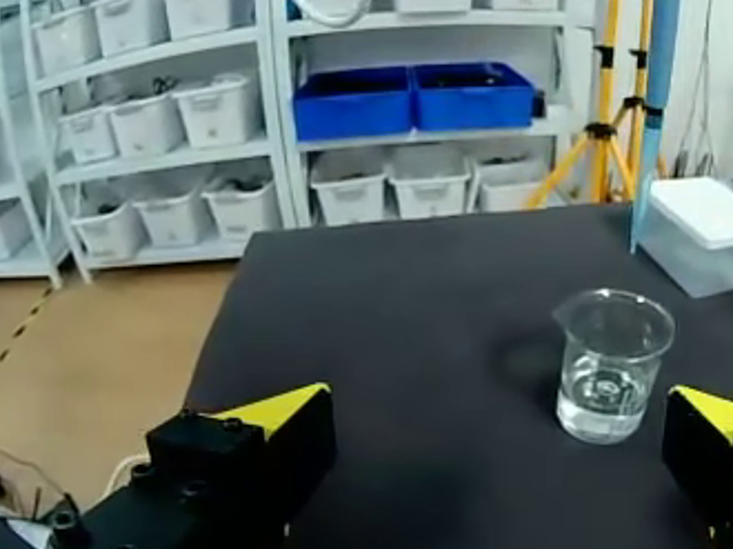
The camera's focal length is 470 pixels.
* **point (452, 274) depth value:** 44 cm
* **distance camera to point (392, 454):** 28 cm
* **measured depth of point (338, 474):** 28 cm
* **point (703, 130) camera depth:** 195 cm
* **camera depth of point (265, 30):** 144 cm
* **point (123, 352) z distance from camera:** 163 cm
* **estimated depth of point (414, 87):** 153 cm
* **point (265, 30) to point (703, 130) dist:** 223 cm
